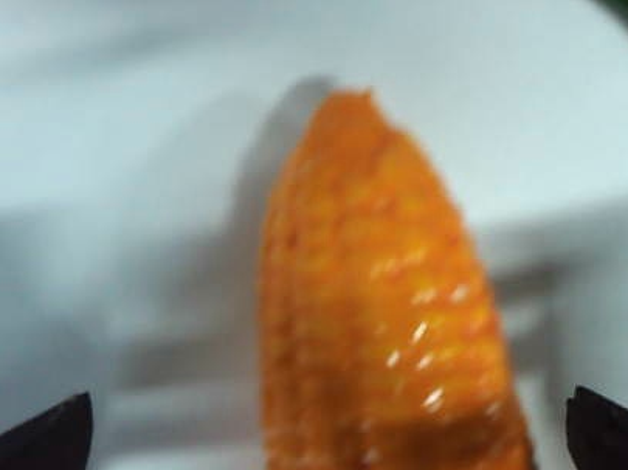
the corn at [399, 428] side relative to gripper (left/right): right
